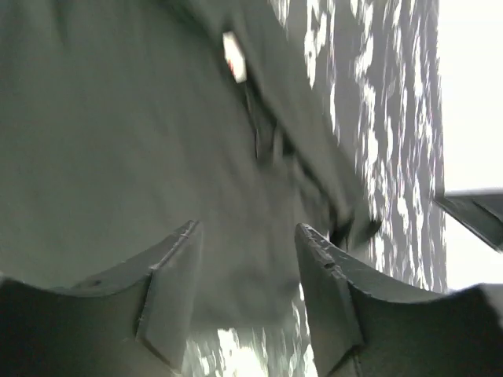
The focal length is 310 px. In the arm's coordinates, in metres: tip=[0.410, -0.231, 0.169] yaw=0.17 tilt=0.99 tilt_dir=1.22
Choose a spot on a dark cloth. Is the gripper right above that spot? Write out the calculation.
Dark cloth: at (134, 137)
Where the gripper would land: (142, 203)
Error right in the picture ≈ -0.007 m
Error up in the picture ≈ 0.058 m
Picture right, in the arm's axes = (cos(yaw), sin(yaw)) = (cos(0.17), sin(0.17)) = (0.986, 0.169)
Picture up, in the arm's axes = (-sin(yaw), cos(yaw)) = (-0.169, 0.986)
Move = error right × picture right + error up × picture up = -0.007 × (0.986, 0.169) + 0.058 × (-0.169, 0.986) = (-0.017, 0.056) m
Goal = tip + move = (0.410, -0.231) + (-0.017, 0.056) = (0.393, -0.175) m
Length of the move = √((-0.017)² + 0.056²) = 0.059 m
Lined up (within 0.02 m)? 0.059 ≥ 0.02, so no
